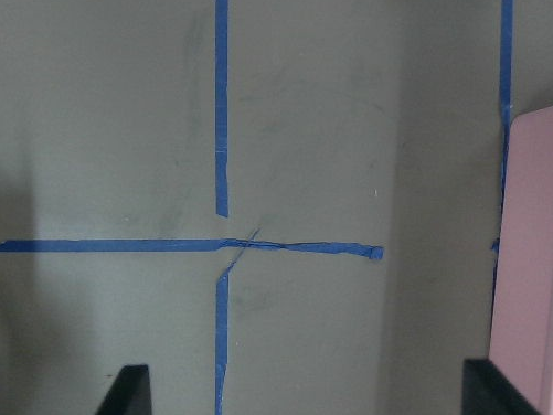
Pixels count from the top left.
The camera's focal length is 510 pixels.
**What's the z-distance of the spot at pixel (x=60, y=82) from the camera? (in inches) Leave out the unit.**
15.6

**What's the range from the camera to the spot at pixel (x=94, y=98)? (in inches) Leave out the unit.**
15.8

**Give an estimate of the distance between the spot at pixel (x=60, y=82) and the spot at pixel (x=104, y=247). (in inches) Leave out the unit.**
5.4

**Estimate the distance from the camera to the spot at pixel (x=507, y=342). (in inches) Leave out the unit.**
16.5

